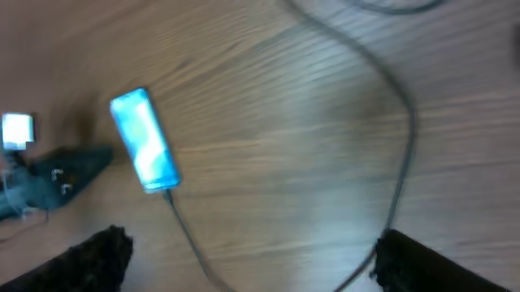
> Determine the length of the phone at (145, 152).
about 0.159 m
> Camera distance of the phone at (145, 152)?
about 0.416 m
